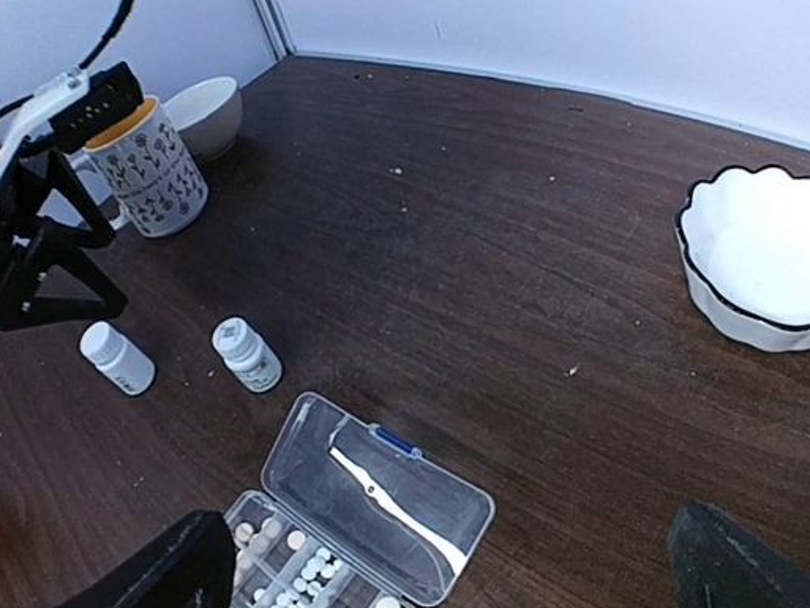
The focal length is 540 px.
Question: To crop this photo so the smooth white bottle at (243, 351) is cut out but the white round cap at (100, 343) stays in, which side should be trimmed: left or right?
Answer: right

Question: If the photo is flipped horizontally, on which side of the smooth white bottle at (243, 351) would the white round cap at (100, 343) appear: left or right?
Answer: right

